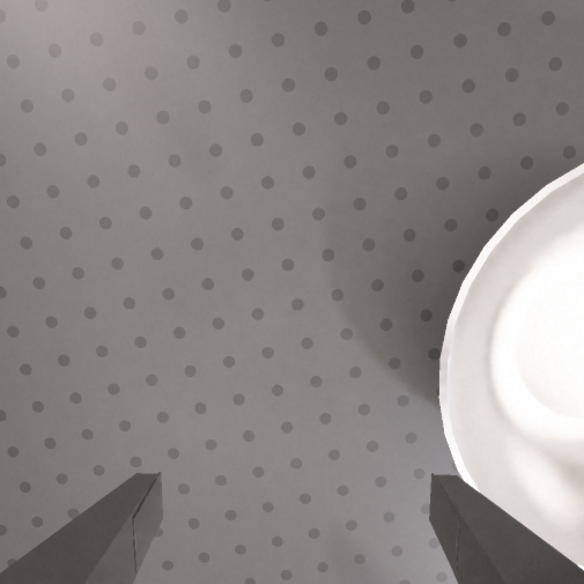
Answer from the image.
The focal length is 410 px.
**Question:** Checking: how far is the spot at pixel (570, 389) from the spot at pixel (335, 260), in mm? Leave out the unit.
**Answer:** 133

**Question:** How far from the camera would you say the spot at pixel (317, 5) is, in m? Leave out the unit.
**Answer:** 0.187

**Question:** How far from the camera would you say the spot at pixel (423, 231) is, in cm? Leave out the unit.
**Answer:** 19.9

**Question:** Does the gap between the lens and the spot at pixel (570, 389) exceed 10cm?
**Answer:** Yes

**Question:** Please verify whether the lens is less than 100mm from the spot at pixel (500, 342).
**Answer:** No

